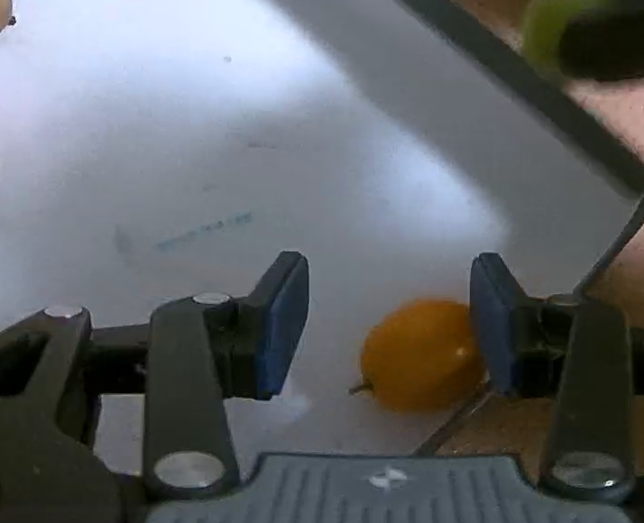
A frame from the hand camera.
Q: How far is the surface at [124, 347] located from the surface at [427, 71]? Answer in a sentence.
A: They're about 161 mm apart.
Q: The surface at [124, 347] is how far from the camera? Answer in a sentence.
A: It's roughly 105 mm from the lens.
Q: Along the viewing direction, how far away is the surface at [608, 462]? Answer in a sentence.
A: Its depth is about 63 mm.
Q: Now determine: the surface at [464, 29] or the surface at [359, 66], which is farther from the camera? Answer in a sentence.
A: The surface at [359, 66] is further.
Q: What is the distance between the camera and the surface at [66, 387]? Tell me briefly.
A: 86 mm.
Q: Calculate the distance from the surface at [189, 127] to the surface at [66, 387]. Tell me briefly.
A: Just about 149 mm.
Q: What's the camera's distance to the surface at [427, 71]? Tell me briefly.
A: 226 mm from the camera.
